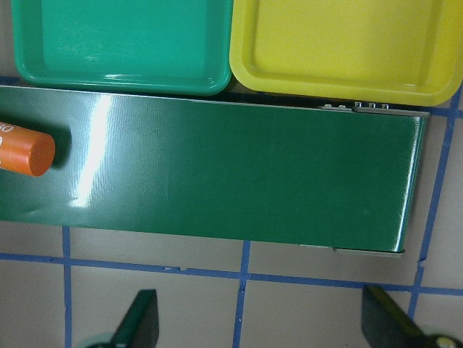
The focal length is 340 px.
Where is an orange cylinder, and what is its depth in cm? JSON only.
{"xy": [26, 148], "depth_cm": 33.7}
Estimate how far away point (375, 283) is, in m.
0.464
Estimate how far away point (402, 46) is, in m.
0.397
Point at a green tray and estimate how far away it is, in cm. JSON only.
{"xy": [163, 46], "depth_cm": 40.4}
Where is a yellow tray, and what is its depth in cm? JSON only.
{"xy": [391, 51], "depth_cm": 39.9}
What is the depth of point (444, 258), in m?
0.454
